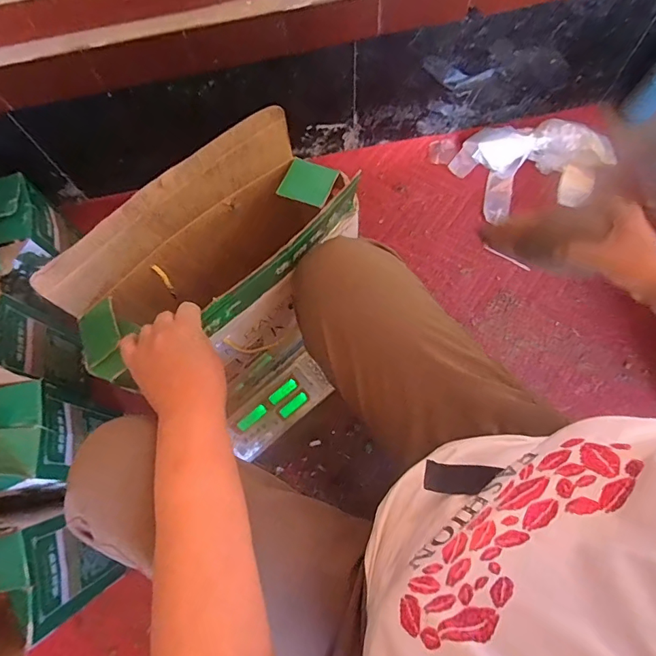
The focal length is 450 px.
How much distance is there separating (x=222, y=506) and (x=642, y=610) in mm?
261

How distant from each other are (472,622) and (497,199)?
902mm

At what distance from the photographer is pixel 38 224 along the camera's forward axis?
2.349ft

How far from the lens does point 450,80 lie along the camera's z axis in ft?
3.595

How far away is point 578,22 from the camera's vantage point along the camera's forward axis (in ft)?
2.675

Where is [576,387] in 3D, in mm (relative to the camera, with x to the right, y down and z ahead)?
(460, 110, 828)

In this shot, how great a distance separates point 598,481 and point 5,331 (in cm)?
76.7

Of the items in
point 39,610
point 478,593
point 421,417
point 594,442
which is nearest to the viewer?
point 478,593

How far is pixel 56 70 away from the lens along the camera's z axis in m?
0.665

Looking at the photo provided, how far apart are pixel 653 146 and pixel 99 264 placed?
45.48 inches

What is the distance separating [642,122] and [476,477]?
103.1cm

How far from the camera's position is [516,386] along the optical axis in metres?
0.470

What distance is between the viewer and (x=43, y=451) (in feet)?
1.932

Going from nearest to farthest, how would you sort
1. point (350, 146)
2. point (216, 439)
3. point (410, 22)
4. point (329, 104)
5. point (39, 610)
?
point (216, 439) < point (39, 610) < point (410, 22) < point (329, 104) < point (350, 146)

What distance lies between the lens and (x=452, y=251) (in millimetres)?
941

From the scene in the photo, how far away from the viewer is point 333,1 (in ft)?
2.100

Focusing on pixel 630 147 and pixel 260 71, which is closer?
pixel 260 71

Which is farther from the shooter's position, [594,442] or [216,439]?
[216,439]

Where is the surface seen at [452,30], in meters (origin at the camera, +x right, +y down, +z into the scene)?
(0.212, -0.507, 0.762)

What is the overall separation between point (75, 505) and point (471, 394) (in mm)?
378

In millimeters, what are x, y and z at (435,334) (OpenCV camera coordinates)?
(114, 7, 470)

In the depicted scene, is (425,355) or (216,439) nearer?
(216,439)

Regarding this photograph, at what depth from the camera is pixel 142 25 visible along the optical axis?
0.638m
